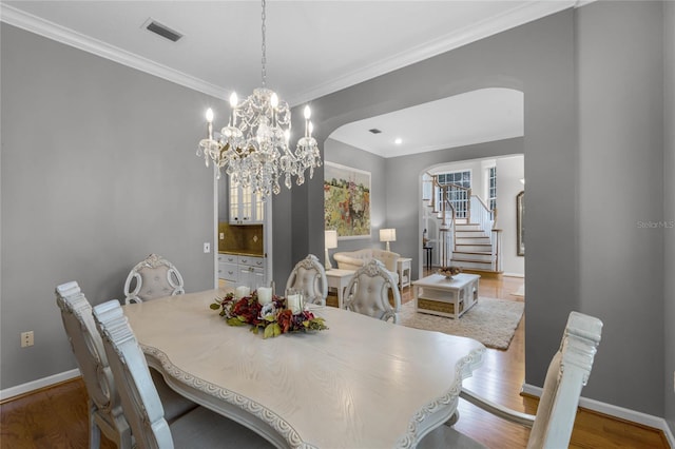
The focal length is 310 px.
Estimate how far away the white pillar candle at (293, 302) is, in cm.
167.3
